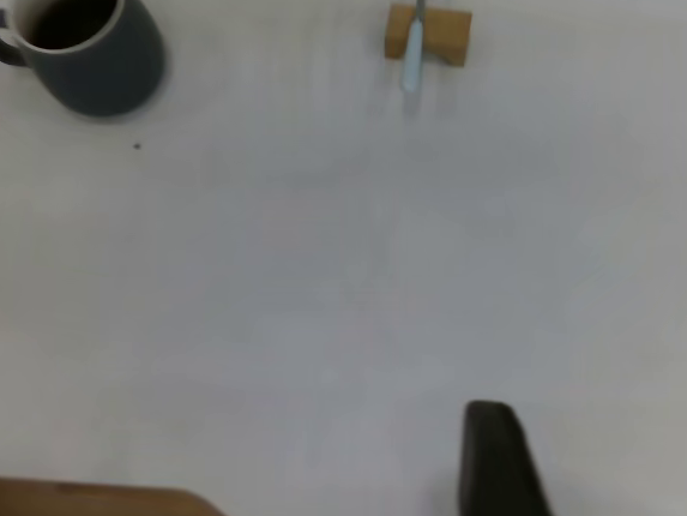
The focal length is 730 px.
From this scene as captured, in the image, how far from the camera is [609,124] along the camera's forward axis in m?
0.521

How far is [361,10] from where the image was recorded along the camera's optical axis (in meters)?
0.560

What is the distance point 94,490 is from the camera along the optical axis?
0.472 metres

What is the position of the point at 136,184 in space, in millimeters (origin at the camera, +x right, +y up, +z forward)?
(-150, 54, 528)

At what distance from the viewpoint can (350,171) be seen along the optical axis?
52.2 cm

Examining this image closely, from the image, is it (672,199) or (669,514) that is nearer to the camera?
(669,514)

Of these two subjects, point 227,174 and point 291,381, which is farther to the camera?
point 227,174

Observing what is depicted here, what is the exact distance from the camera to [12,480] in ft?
1.562

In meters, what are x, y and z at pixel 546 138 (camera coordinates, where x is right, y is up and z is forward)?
(0.144, 0.085, 0.521)

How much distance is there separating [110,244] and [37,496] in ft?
0.565

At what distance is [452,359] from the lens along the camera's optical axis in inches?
18.94

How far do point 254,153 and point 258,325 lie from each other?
12.8 centimetres

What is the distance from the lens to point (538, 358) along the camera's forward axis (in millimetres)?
478

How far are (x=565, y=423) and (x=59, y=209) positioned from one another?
377 mm

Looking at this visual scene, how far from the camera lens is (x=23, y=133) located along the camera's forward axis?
0.545 meters

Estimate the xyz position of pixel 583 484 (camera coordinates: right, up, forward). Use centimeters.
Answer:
(14.8, -13.9, 45.6)

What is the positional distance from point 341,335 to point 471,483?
392 millimetres

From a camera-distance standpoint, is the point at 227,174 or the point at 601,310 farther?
the point at 227,174

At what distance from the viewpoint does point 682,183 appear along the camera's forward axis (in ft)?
1.660

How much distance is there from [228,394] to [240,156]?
0.560 feet

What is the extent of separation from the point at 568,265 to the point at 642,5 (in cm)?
21.2
